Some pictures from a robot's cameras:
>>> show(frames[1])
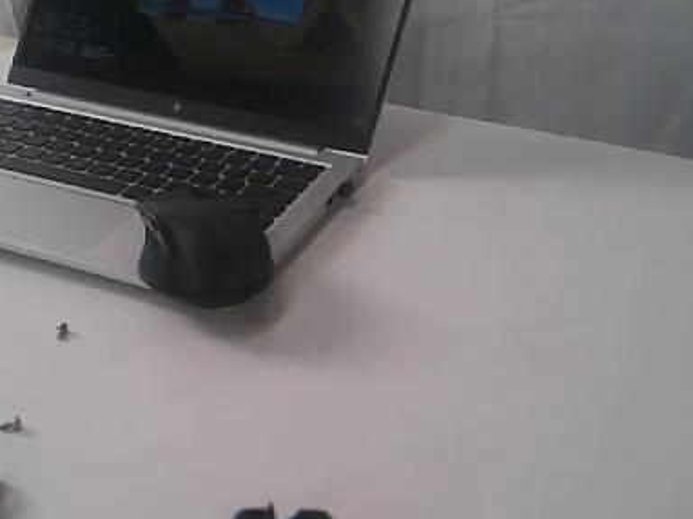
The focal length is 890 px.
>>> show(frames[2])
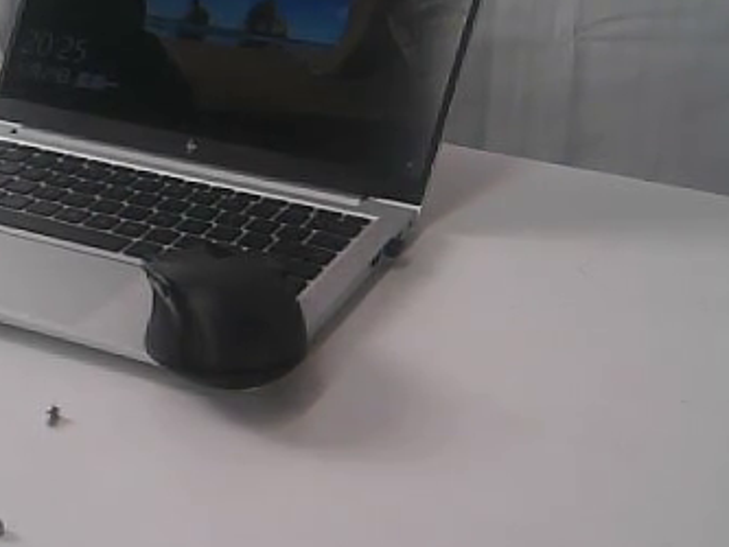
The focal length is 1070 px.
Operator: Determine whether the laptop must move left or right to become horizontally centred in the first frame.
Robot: Right
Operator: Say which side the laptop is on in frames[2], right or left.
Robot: Left
